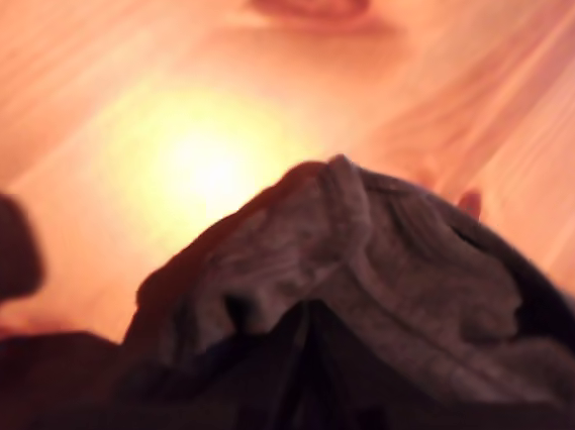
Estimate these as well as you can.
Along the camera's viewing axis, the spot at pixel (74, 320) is 0.115 m out.
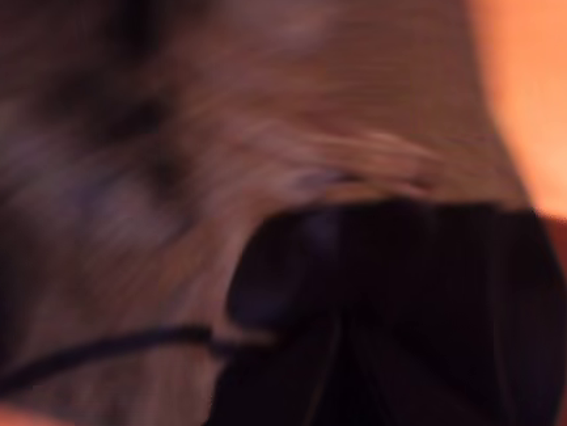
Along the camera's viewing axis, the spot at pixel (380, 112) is 0.158 m out.
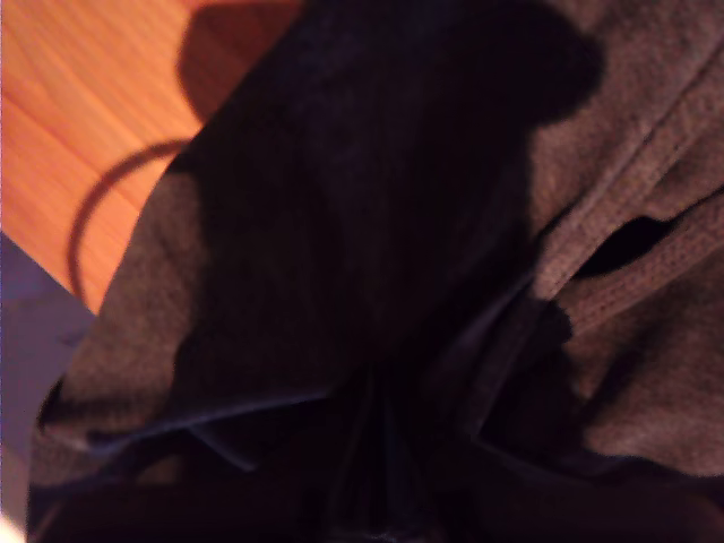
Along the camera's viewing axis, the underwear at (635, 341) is 0.127 m out.
